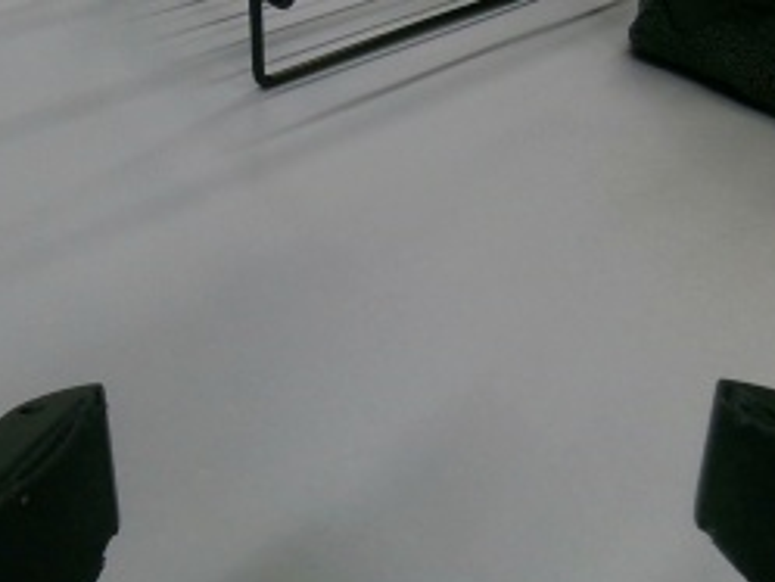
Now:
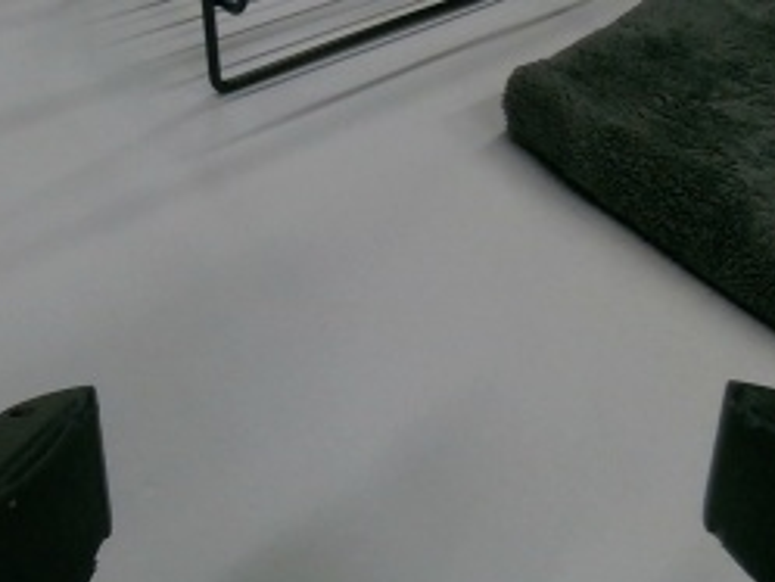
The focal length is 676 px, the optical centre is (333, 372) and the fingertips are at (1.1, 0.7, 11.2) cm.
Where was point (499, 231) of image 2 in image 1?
[543, 225]
